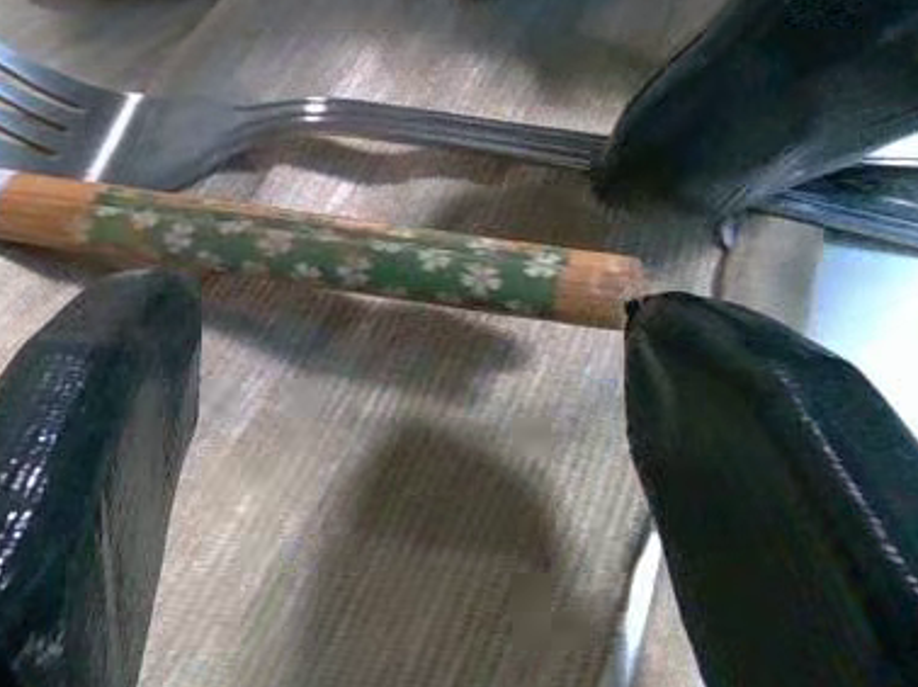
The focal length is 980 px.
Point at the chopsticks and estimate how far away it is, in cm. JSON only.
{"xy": [270, 236], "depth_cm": 12.5}
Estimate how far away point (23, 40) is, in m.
0.202
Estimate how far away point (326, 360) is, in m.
0.133
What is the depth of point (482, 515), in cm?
11.7
